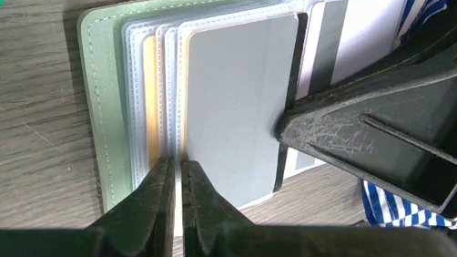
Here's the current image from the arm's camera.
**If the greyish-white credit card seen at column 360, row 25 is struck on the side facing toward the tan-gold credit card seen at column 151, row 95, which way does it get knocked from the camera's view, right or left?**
Right.

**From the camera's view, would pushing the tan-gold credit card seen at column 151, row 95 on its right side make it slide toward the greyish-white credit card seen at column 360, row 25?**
No.

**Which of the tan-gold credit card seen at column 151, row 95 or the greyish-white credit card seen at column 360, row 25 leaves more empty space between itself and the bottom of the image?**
The greyish-white credit card.

